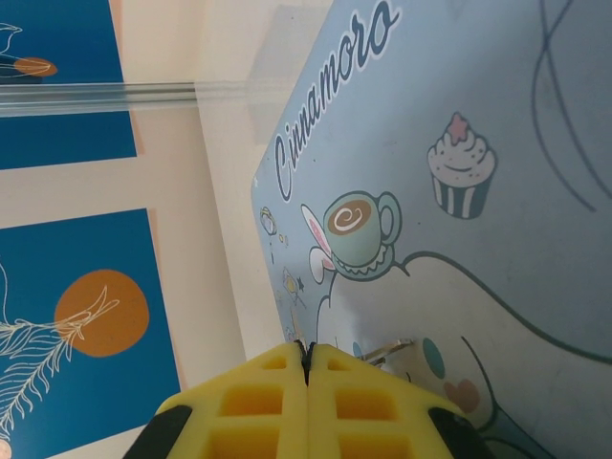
Measured from the camera, the spot at (x=159, y=170) is 78 cm away.
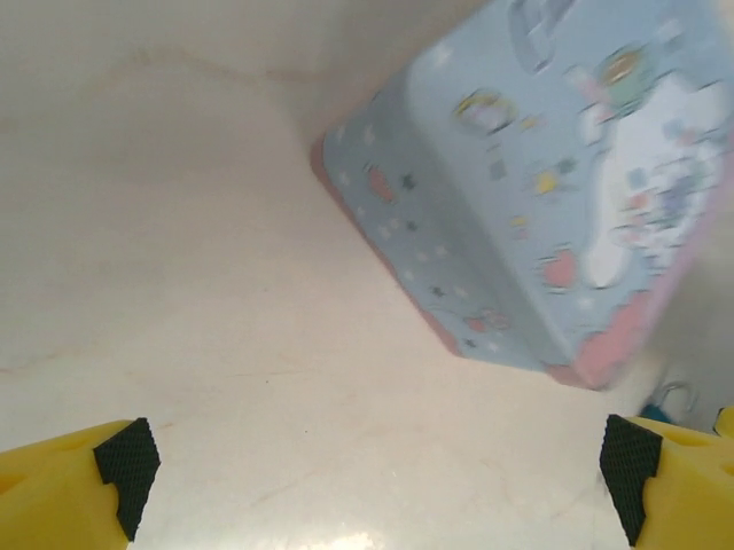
Measured from the camera, the spot at (x=75, y=288) is 14 cm away.
